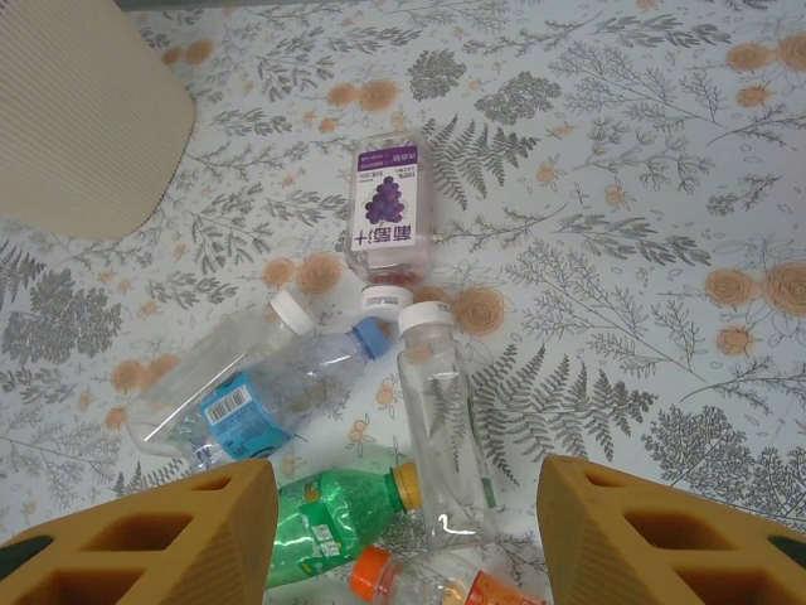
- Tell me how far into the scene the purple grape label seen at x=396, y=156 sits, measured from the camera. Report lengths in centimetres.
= 40.9
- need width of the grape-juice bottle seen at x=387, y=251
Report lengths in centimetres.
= 6.8
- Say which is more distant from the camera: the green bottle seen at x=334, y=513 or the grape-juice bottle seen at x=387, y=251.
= grape-juice bottle
